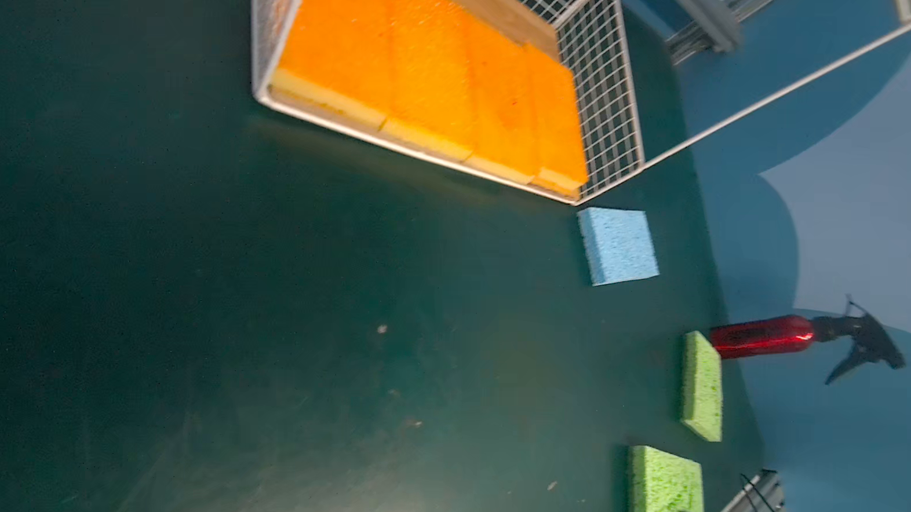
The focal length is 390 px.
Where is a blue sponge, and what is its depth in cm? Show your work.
Position in the image: (613, 229)
Edges: (610, 209), (626, 280)
Span in pixels = √((626 - 610)² + (280 - 209)²) = 73 px
True span ≈ 7.6 cm
Depth = focal length × true span / span in pixels = 390 × 7.6 / 73 = 40.6 cm
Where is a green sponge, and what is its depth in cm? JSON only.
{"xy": [702, 412], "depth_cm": 48.2}
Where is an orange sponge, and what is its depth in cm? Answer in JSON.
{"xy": [432, 116], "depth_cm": 26.5}
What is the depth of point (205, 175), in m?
0.20
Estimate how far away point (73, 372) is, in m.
0.16
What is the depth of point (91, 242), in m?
0.17
